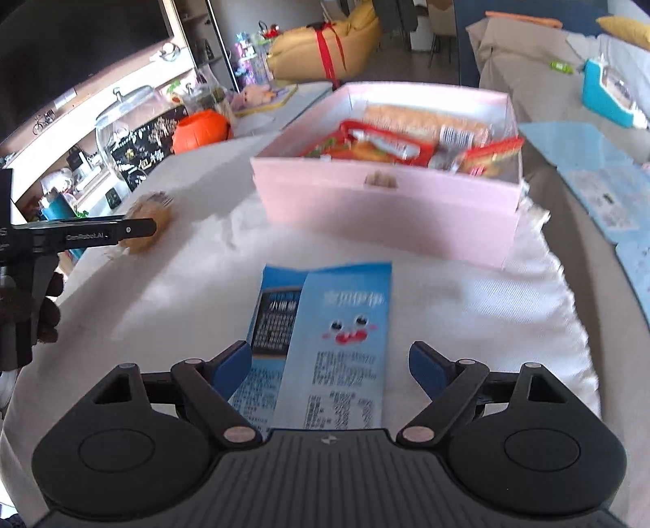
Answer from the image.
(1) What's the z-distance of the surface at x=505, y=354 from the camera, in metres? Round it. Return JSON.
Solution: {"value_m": 0.15}
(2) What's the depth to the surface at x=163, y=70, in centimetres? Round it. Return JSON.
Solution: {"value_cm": 159}
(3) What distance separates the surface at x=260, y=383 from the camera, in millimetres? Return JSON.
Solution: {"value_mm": 155}
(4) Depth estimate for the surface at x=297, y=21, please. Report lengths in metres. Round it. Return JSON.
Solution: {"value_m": 3.02}
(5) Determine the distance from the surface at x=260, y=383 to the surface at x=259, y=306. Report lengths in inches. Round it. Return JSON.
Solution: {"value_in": 2}
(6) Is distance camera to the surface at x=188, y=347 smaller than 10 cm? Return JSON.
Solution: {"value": false}
